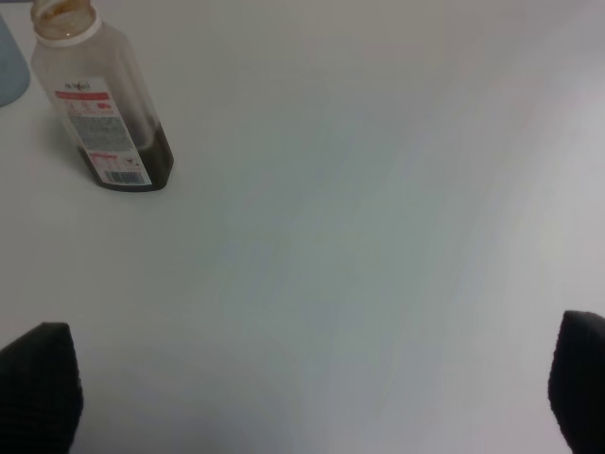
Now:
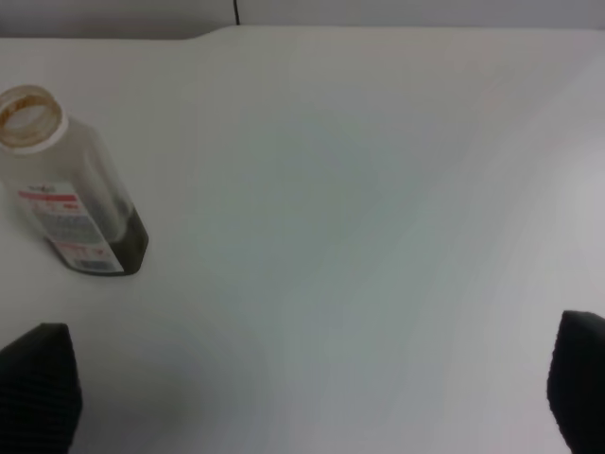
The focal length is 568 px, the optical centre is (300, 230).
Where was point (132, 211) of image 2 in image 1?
[159, 125]
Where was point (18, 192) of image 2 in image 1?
[56, 92]
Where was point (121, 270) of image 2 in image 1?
[149, 182]
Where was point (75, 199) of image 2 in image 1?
[108, 97]
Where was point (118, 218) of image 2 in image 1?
[147, 126]
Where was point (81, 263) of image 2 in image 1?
[112, 175]
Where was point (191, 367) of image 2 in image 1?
[215, 263]
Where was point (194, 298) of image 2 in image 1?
[216, 208]
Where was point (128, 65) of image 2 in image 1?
[150, 22]
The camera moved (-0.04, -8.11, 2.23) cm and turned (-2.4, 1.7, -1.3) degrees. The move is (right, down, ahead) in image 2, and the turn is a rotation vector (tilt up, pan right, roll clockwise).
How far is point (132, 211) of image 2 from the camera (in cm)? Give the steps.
In image 1: (159, 125)
Lens distortion: small
With the camera's turn undone = (159, 125) rotated by (2.4, -1.7, 1.3) degrees = (142, 96)
Disparity in y = 96 − 211 = -115 px
Pixels from centre = 96 − 230 = -134 px
Depth = (focal length × move down − pixels from centre × move ahead) / disparity = (568 × (-8.11) − (-134) × 2.23) / (-115) = (-4606.48 − (-298.82)) / (-115) = -4307.66 / (-115) = 37.5 cm
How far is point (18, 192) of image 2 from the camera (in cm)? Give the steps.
In image 1: (56, 92)
Lens distortion: small
With the camera's turn undone = (56, 92) rotated by (2.4, -1.7, 1.3) degrees = (36, 59)
Disparity in y = 59 − 192 = -133 px
Pixels from centre = 59 − 230 = -171 px
Depth = (focal length × move down − pixels from centre × move ahead) / disparity = (568 × (-8.11) − (-171) × 2.23) / (-133) = (-4606.48 − (-381.33)) / (-133) = -4225.15 / (-133) = 31.8 cm
